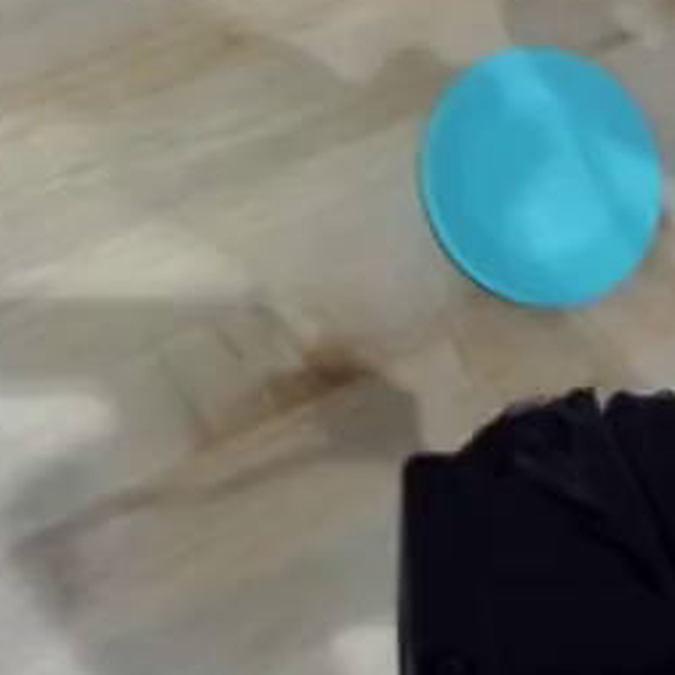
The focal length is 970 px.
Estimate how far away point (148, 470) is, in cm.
37.1
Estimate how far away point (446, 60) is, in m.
0.42
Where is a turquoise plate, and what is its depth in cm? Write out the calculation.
Location: (542, 172)
Endpoints: (541, 49), (541, 305)
Span in pixels = 305 − 49 = 256 px
True span ≈ 11.3 cm
Depth = focal length × true span / span in pixels = 970 × 11.3 / 256 = 42.8 cm
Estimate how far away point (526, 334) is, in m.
0.42
